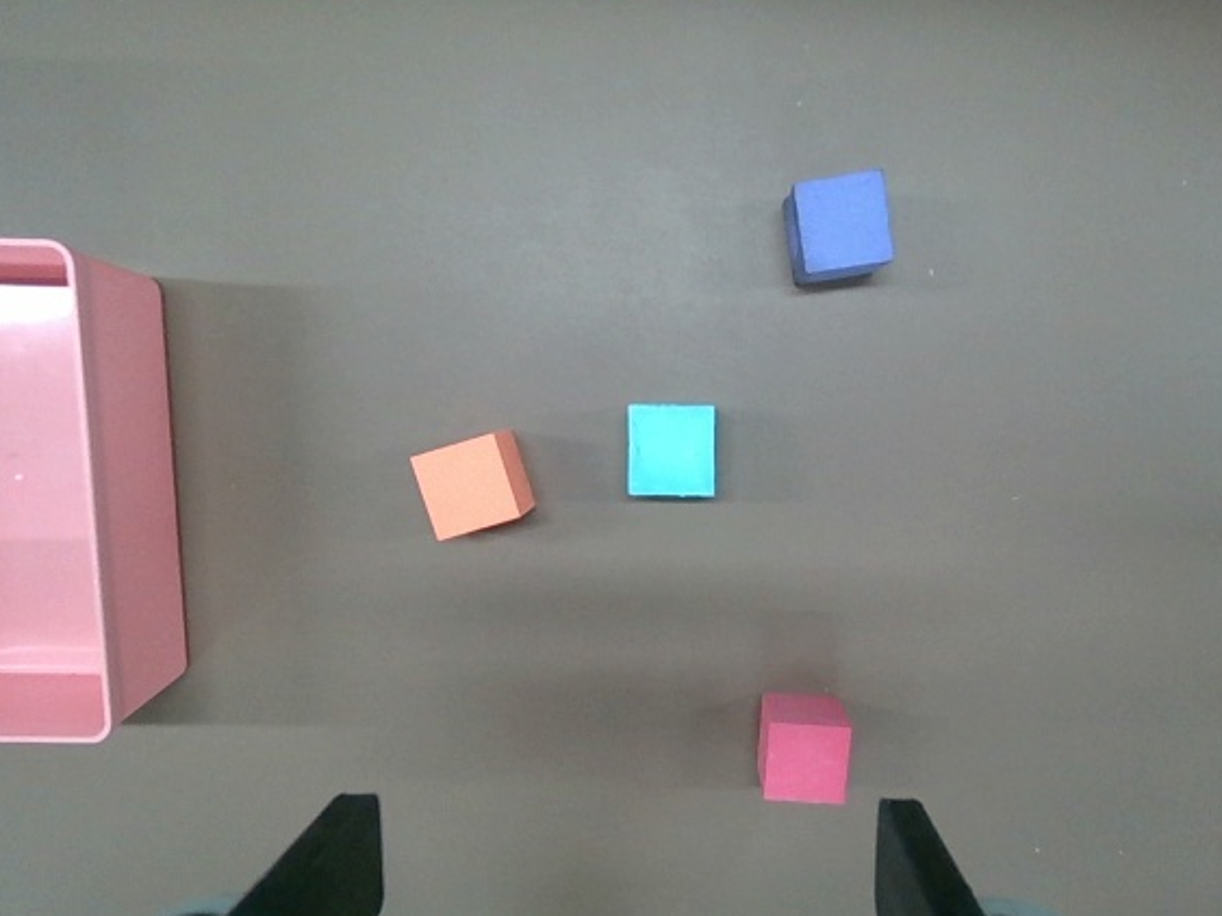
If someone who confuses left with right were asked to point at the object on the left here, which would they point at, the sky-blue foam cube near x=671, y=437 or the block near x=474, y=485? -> The sky-blue foam cube
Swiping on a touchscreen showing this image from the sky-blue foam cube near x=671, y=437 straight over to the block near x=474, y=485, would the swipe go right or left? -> Left
